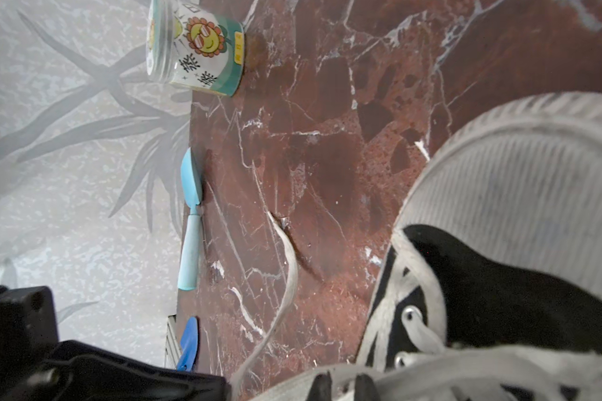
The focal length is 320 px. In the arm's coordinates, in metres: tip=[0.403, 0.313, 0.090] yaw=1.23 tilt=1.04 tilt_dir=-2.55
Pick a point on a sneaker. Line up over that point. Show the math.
Sneaker: at (548, 284)
Spot straight below the gripper: (410, 360)
Error right in the picture ≈ 0.043 m
Error up in the picture ≈ 0.030 m
Picture right, in the arm's axes = (cos(yaw), sin(yaw)) = (cos(1.23), sin(1.23)) = (0.334, 0.942)
Picture up, in the arm's axes = (-sin(yaw), cos(yaw)) = (-0.942, 0.334)
Move = error right * picture right + error up * picture up = 0.043 * (0.334, 0.942) + 0.030 * (-0.942, 0.334) = (-0.014, 0.051) m
Goal = tip + move = (0.403, 0.313) + (-0.014, 0.051) = (0.389, 0.364) m
Distance to move = sqrt((-0.014)^2 + 0.051^2) = 0.053 m
Lined up before the move (within 0.02 m)? 0.053 >= 0.02, so no
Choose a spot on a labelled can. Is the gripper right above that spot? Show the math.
Labelled can: at (195, 40)
Spot straight below the gripper: (410, 360)
Error right in the picture ≈ -0.257 m
Error up in the picture ≈ 0.226 m
Picture right, in the arm's axes = (cos(yaw), sin(yaw)) = (cos(1.23), sin(1.23)) = (0.334, 0.942)
Picture up, in the arm's axes = (-sin(yaw), cos(yaw)) = (-0.942, 0.334)
Move = error right * picture right + error up * picture up = -0.257 * (0.334, 0.942) + 0.226 * (-0.942, 0.334) = (-0.299, -0.167) m
Goal = tip + move = (0.403, 0.313) + (-0.299, -0.167) = (0.104, 0.146) m
Distance to move = sqrt((-0.299)^2 + (-0.167)^2) = 0.342 m
Lined up (within 0.02 m)? 0.342 >= 0.02, so no
